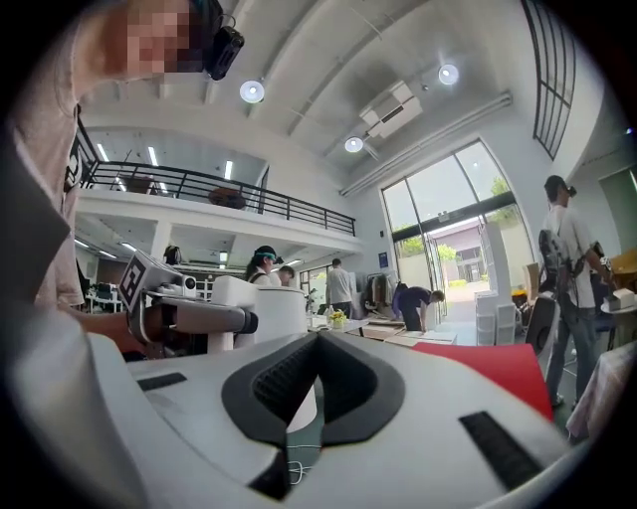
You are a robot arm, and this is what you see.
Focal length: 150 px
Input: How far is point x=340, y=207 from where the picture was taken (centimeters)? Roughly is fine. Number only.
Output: 437
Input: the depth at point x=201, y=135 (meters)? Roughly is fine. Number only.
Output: 2.55
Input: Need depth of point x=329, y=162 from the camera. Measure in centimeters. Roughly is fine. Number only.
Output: 426
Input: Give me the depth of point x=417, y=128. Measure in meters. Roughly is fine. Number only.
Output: 2.73
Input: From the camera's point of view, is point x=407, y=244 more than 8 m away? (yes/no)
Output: no
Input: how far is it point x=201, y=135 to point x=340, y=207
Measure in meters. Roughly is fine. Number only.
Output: 4.25
